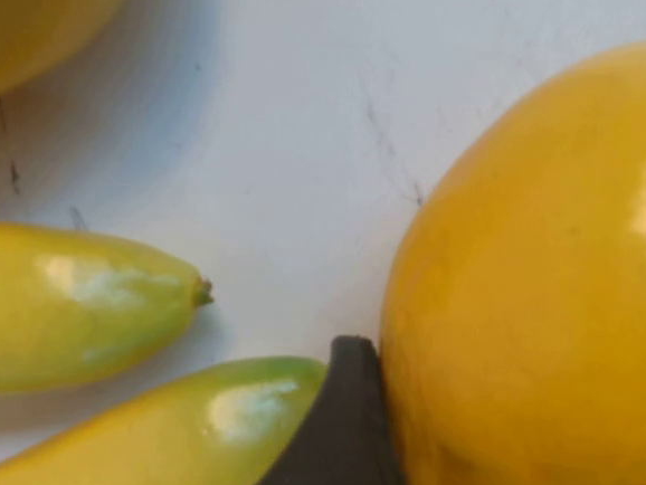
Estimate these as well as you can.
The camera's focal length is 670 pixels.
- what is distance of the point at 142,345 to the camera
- It's about 12.7 centimetres away.
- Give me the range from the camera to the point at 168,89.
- It's about 13.5 centimetres away.
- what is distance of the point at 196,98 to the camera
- The point at 196,98 sits about 13.4 centimetres away.
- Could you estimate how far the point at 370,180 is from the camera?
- 13.0 centimetres, roughly.
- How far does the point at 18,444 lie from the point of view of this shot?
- About 15.9 centimetres.
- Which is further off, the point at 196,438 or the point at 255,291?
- Looks like the point at 255,291.
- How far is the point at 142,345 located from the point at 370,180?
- Close to 5.3 centimetres.
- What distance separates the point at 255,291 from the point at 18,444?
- It comes to 7.2 centimetres.
